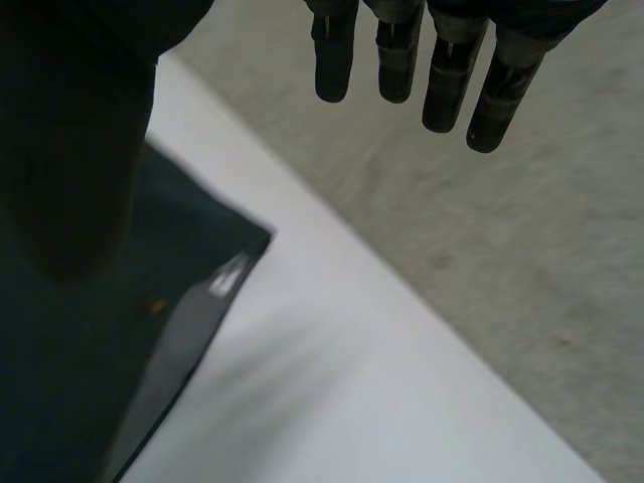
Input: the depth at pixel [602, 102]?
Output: 497 mm.
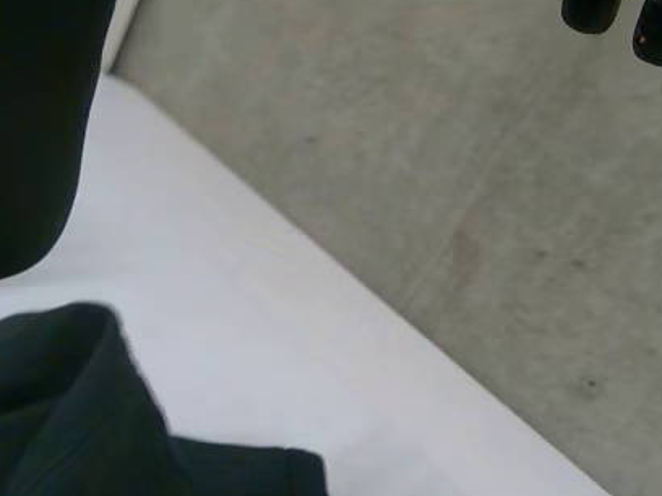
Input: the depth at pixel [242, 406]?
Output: 531 mm.
